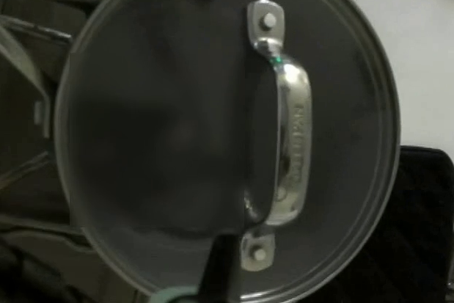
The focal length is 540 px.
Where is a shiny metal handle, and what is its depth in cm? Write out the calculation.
Position in the image: (265, 13)
Edge pixels: (274, 3), (293, 218)
Span in the image = sqrt((293 - 274)^2 + (218 - 3)^2) = 216 px
Actual span ≈ 9.3 cm
Depth = focal length * actual span / span in the image = 540 * 9.3 / 216 = 23.2 cm
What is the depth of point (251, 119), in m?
0.248
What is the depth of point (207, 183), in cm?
24.7
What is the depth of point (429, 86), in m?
0.445
